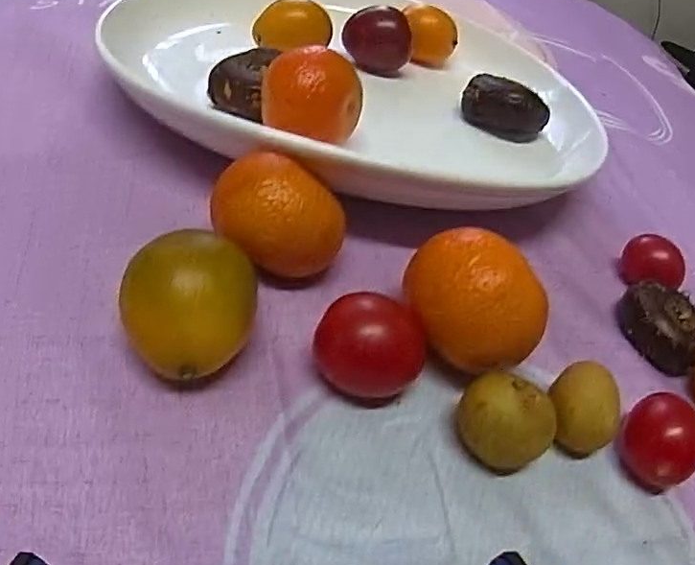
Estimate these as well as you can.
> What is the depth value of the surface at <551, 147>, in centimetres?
29.6 cm
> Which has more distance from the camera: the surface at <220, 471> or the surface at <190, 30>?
the surface at <190, 30>
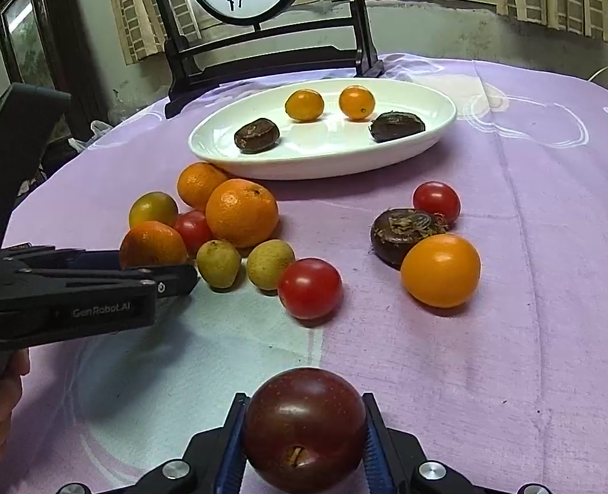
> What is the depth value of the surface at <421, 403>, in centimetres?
12.8 cm
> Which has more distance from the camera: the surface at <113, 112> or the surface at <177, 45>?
the surface at <113, 112>
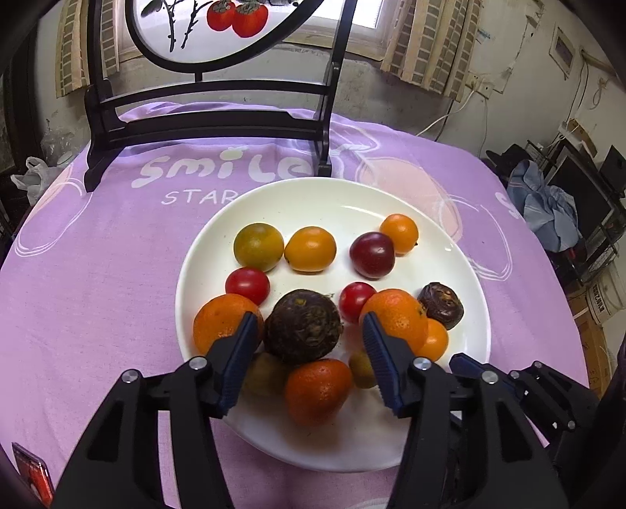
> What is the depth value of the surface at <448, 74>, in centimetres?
54.5 cm
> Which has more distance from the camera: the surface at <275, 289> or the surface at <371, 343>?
the surface at <275, 289>
